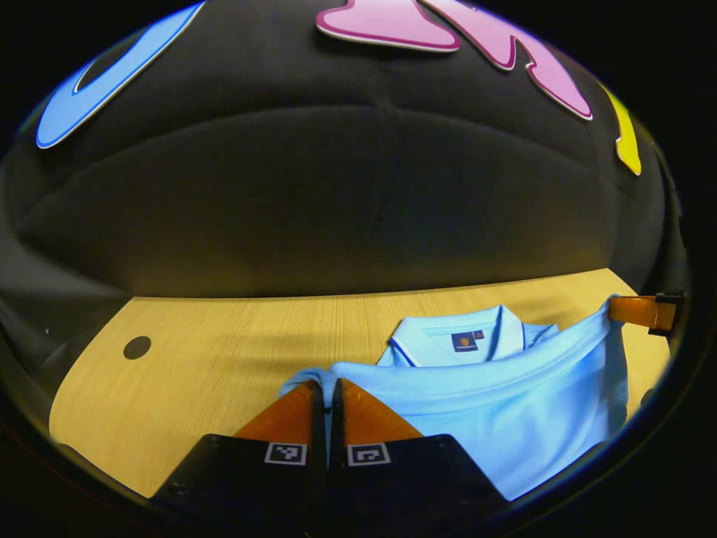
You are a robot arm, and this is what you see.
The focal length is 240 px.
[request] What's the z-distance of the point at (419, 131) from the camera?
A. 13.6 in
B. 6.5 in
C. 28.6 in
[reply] B.
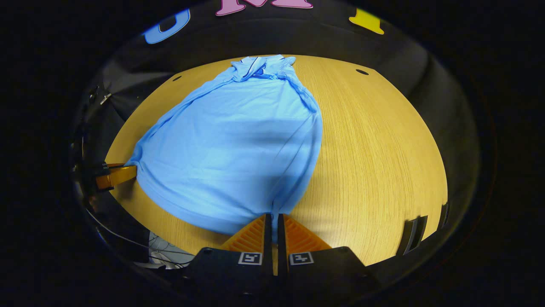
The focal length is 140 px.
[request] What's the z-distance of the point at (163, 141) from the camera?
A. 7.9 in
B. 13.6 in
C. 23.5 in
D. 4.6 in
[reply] A.
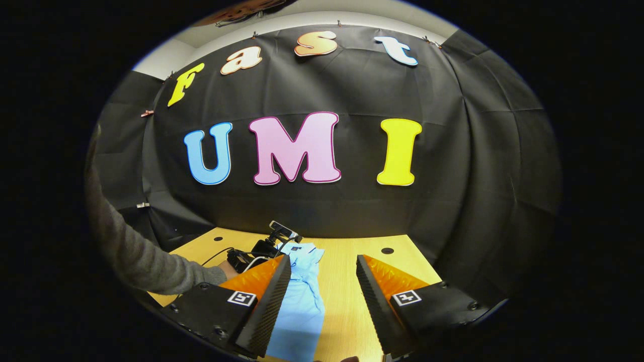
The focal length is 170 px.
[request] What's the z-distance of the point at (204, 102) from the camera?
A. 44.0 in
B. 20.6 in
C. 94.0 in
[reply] B.
